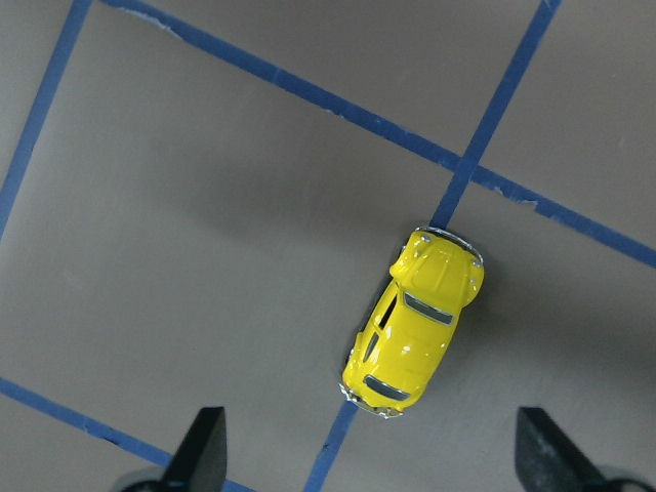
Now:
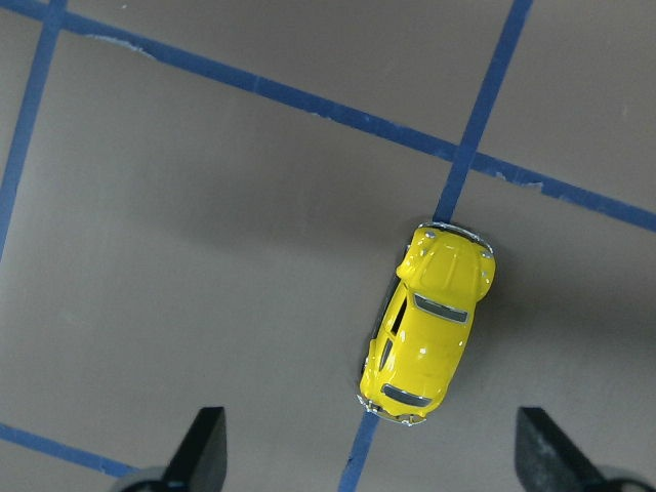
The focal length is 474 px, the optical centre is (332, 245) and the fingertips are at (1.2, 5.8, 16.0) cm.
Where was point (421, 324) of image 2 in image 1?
[408, 322]
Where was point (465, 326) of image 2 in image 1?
[450, 328]
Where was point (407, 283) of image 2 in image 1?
[399, 282]
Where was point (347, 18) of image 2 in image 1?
[370, 23]
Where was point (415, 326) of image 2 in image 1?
[402, 323]
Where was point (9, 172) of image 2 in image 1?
[27, 131]
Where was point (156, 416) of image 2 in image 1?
[143, 383]
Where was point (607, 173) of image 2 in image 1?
[599, 200]
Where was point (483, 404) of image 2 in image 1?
[458, 406]
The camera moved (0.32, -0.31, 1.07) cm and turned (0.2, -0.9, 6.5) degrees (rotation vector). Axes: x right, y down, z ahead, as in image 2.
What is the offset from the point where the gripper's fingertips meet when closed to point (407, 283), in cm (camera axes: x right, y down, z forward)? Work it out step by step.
Match in image 1: (399, 282)
Lens distortion: small
Without the rotation = (399, 282) rotated by (-0.2, 0.9, -6.5) degrees = (410, 275)
Disparity in y = 275 − 283 = -8 px, too small to triangulate
Estimated depth ≈ 24.3 cm
Right of the camera = (x − centre x) × depth ÷ focal length = (407 − 332) × 24.3 ÷ 474 = 3.8 cm
Down from the camera = (y − centre y) × depth ÷ focal length = (283 − 245) × 24.3 ÷ 474 = 1.9 cm
From the fingertips = (right, down, depth) − fingertips = (3.8, 1.9, 24.3) − (1.2, 5.8, 16.0) = (2.6, -3.9, 8.3) cm
Between the fingers? no
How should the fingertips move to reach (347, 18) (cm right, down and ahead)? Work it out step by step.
Match in image 1: (370, 23)
Lens distortion: small
Without the rotation = (370, 23) rotated by (-0.2, 0.9, -6.5) degrees = (352, 22)
Disparity in x = 352 − 347 = 5 px, too small to triangulate
Estimated depth ≈ 24.8 cm
Right of the camera = (x − centre x) × depth ÷ focal length = (347 − 332) × 24.8 ÷ 474 = 0.8 cm
Down from the camera = (y − centre y) × depth ÷ focal length = (18 − 245) × 24.8 ÷ 474 = -11.9 cm
From the fingertips = (right, down, depth) − fingertips = (0.8, -11.9, 24.8) − (1.2, 5.8, 16.0) = (-0.4, -17.7, 8.8) cm
Between the fingers? no
